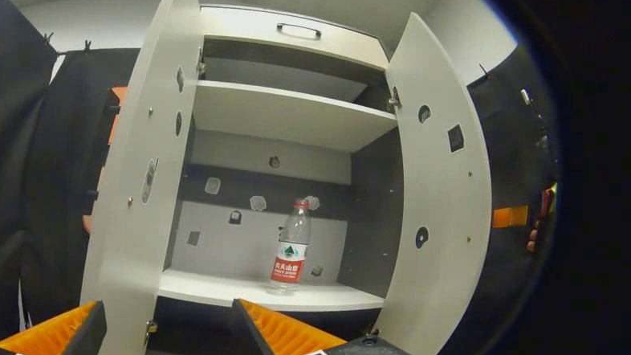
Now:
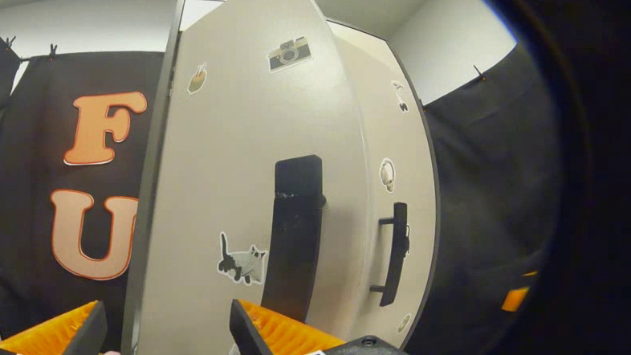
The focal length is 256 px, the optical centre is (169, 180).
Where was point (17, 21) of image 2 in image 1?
[52, 16]
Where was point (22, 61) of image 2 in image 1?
[60, 55]
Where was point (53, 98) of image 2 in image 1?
[88, 89]
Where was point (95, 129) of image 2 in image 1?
hidden
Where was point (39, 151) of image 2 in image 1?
[75, 135]
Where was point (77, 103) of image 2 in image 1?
[109, 93]
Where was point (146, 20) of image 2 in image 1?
hidden
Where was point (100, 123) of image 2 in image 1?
hidden
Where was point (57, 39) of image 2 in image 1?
[90, 35]
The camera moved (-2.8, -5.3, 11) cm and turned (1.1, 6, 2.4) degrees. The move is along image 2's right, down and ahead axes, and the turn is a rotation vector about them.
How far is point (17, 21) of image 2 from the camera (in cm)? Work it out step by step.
In image 1: (52, 16)
Lens distortion: too large to triangulate
Depth ≈ 146.5 cm
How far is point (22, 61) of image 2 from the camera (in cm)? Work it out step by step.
In image 1: (60, 55)
Lens distortion: too large to triangulate
Depth ≈ 94.9 cm
